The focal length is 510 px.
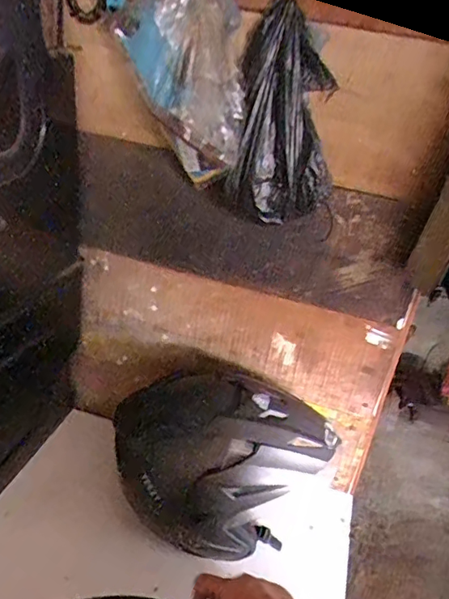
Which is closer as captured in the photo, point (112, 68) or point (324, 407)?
point (112, 68)

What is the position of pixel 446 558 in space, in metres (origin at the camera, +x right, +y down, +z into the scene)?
(0.703, 0.820, 1.601)

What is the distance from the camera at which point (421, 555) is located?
1603 mm

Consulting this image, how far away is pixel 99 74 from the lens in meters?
0.713

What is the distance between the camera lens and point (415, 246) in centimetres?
70.3

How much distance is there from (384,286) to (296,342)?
0.533ft

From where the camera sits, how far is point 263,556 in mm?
809

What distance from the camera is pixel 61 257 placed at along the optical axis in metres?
0.867

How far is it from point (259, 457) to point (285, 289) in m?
0.253

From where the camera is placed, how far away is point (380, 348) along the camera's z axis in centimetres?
77.4

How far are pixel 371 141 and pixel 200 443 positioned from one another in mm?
462

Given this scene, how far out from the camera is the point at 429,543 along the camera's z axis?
1.647 metres

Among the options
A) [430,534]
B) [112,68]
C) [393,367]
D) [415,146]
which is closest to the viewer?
[415,146]

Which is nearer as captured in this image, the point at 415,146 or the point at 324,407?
the point at 415,146

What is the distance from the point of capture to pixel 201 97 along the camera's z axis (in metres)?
0.621

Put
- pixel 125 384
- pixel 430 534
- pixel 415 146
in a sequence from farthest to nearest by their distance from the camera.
pixel 430 534 > pixel 125 384 > pixel 415 146

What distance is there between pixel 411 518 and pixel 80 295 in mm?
1424

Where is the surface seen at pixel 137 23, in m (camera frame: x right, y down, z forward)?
(-0.108, -0.343, 0.641)

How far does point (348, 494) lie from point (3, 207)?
0.770 m

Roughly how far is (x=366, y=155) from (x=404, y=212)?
9.3 cm

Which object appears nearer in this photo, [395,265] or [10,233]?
[395,265]

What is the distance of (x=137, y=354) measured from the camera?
925 millimetres

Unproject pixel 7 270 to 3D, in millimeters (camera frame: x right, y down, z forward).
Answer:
(-372, -49, 882)
